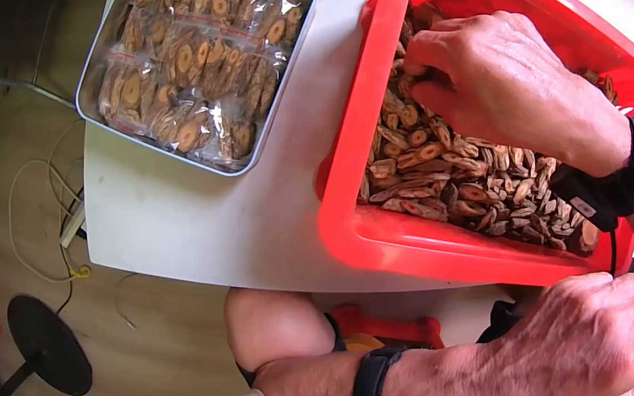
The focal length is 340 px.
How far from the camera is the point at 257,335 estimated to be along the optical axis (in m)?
0.315

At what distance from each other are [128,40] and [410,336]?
78.1 cm

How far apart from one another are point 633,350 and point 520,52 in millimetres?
172

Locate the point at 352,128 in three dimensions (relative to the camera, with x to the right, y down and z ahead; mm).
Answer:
(19, -37, 178)

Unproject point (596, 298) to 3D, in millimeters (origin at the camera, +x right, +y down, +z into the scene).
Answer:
(133, 56, 119)

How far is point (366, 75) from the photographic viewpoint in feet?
0.572

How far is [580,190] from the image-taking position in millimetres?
199

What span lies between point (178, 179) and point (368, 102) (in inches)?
8.33

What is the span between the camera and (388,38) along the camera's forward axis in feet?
0.564

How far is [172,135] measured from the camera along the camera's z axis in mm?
286

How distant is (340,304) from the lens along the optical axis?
0.811 metres

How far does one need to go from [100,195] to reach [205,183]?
124 millimetres

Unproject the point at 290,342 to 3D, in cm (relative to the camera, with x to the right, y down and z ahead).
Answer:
(-3.0, 14.5, 31.7)

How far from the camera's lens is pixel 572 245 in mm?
260

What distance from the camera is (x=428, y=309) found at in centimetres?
88.7

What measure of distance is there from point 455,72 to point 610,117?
10.9 centimetres

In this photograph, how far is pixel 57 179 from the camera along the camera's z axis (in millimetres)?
684

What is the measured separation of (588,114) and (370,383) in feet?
0.713
